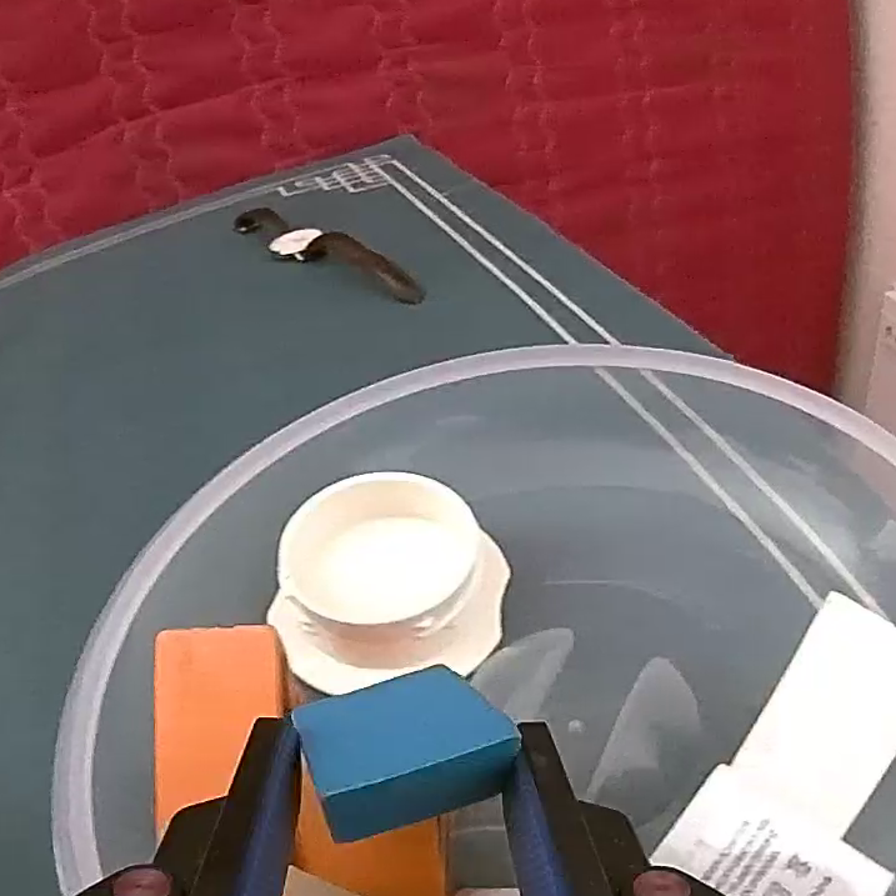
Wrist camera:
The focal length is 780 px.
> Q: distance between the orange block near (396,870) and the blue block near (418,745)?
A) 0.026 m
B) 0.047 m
B
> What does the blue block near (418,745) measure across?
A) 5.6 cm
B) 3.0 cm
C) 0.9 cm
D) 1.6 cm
B
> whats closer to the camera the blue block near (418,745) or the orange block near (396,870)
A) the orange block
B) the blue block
B
